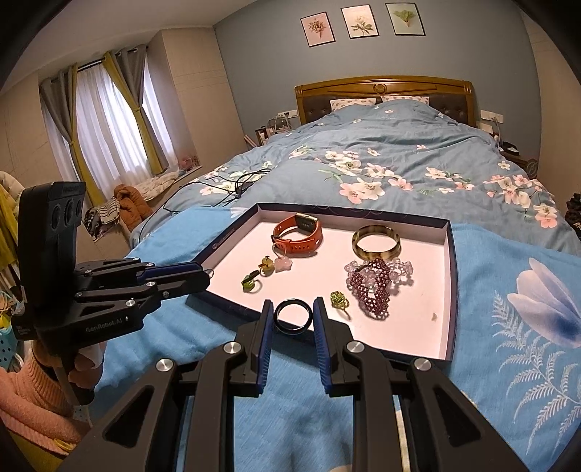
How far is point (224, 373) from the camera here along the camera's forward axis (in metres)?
0.06

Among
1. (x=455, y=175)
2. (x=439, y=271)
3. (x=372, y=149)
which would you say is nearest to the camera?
(x=439, y=271)

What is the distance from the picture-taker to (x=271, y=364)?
0.581 ft

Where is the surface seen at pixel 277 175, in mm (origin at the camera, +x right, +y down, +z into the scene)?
(-42, -226, 634)

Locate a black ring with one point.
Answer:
[293,315]

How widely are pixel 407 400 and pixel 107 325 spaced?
0.15 meters

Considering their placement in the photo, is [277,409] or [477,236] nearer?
[277,409]

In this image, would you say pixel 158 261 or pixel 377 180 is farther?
pixel 377 180

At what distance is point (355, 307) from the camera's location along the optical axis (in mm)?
204

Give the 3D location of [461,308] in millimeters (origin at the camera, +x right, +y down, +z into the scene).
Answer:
(166, 56, 166)

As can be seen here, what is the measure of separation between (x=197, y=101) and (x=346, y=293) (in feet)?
8.98

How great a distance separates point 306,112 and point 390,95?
3.014 ft

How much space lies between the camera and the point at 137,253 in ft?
1.30

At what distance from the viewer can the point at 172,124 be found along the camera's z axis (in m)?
2.05

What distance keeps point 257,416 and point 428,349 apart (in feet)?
0.49

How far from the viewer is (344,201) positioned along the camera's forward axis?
1.690 ft

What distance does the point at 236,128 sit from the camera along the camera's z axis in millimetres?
2556

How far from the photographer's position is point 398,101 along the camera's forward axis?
4.552 ft
